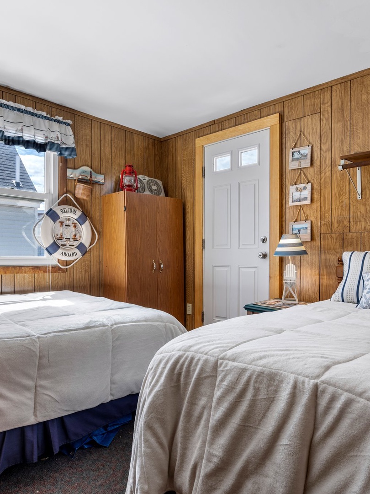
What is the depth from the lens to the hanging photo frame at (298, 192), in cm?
316.0
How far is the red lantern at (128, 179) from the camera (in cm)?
368.6
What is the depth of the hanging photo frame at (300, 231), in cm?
312.5
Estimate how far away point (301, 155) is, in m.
3.160
